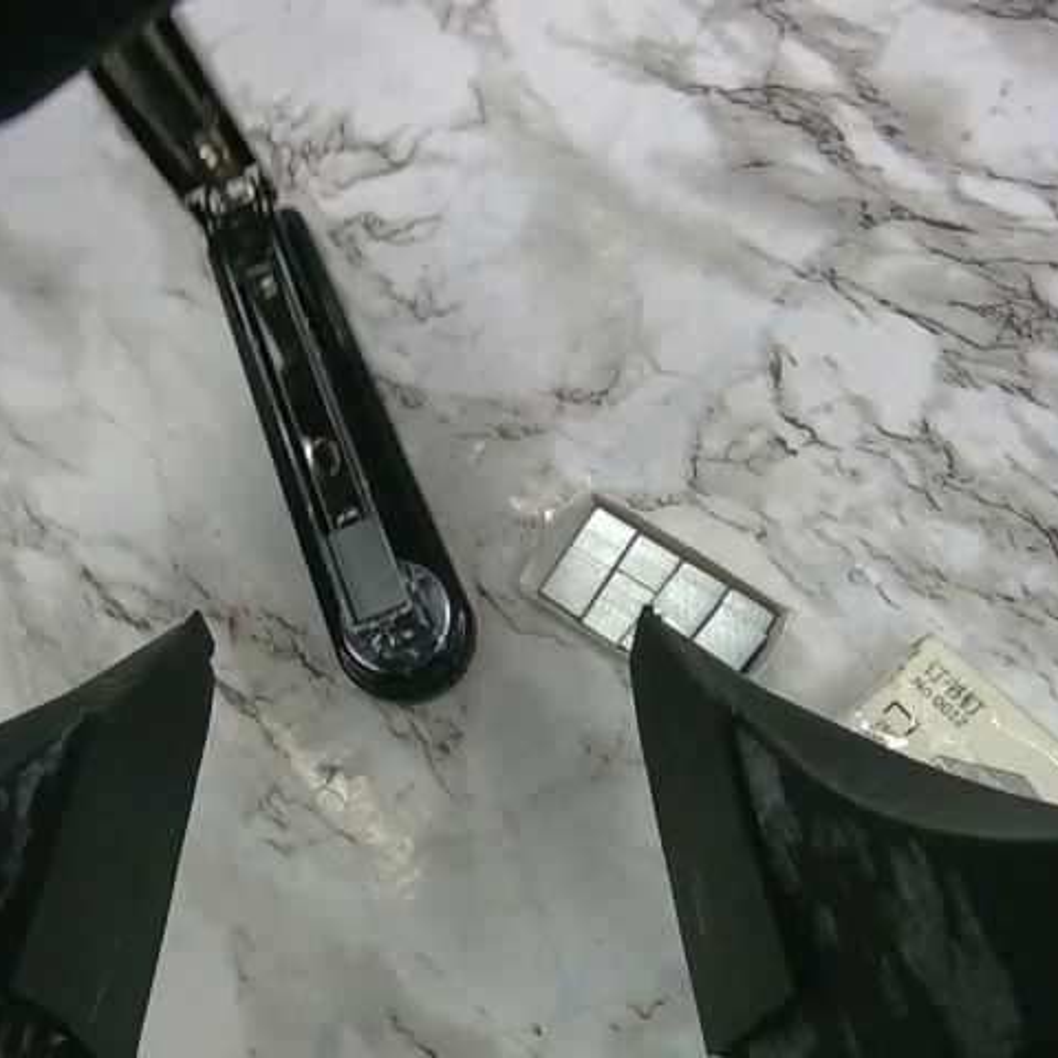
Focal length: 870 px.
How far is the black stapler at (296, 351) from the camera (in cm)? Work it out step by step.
True size ≈ 3.1 cm
Edge pixels: (245, 373), (351, 328)
Apparent size = √((351 − 245)² + (373 − 328)²) = 115 px
Distance = focal length × true size ÷ apparent size = 870 × 3.1 ÷ 115 = 23.5 cm
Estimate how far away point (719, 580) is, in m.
0.208
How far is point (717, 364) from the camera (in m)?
0.229
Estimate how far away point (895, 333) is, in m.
0.221
